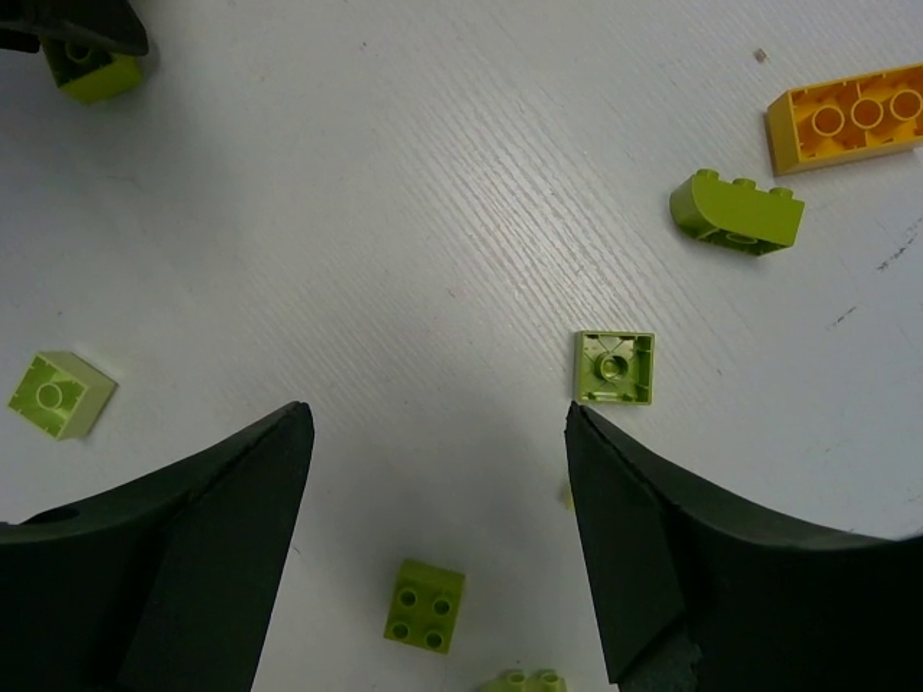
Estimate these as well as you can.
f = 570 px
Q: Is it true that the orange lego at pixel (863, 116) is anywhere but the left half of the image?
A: Yes.
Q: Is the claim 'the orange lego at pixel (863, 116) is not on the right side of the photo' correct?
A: No.
